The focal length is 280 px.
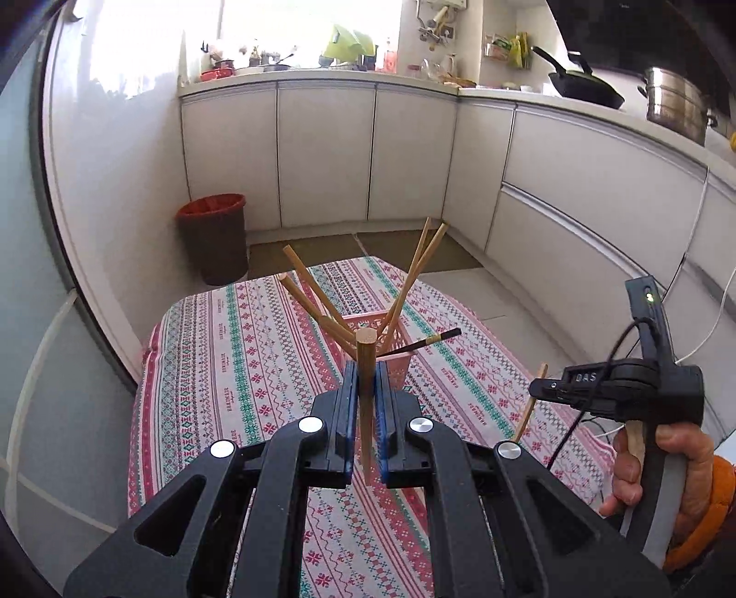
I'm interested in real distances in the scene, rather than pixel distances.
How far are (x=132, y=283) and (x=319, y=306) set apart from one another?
0.500 meters

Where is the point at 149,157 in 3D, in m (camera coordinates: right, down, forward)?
(-0.650, -0.424, 0.572)

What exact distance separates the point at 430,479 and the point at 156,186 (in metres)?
0.979

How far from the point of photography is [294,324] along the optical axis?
0.470 metres

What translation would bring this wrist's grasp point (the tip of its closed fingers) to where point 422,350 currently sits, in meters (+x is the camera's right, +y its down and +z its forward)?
(0.086, 0.046, 0.312)

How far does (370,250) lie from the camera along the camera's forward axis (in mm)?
1248

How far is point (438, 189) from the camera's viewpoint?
1.308m

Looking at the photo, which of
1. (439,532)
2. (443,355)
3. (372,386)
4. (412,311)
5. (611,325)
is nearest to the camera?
(439,532)

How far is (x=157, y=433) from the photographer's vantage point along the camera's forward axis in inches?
10.76

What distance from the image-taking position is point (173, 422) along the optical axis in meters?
0.294

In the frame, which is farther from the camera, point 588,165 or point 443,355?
point 588,165

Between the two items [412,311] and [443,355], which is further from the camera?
[412,311]

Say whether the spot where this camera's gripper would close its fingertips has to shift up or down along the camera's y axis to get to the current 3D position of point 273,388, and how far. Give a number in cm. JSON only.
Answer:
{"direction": "down", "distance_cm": 8.8}

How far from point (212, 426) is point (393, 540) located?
26.0 centimetres

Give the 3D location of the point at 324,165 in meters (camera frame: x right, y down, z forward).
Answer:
(-0.182, -0.567, 1.089)

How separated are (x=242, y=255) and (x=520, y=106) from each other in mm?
1181

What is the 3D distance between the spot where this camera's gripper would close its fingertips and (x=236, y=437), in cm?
27.2

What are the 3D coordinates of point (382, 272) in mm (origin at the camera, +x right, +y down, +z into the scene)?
(30, -61, 610)

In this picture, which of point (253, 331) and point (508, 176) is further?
point (508, 176)

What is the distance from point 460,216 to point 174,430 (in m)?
1.325

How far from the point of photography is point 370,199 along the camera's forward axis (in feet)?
4.106

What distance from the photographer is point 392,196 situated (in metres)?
1.271

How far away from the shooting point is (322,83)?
2.825 ft

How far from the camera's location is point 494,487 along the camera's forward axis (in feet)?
0.199

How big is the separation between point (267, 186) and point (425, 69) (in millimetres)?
1125

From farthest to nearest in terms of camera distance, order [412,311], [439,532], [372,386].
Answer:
[412,311] > [372,386] > [439,532]

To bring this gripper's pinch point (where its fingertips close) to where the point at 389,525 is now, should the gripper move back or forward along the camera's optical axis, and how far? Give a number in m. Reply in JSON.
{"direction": "forward", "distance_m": 0.099}
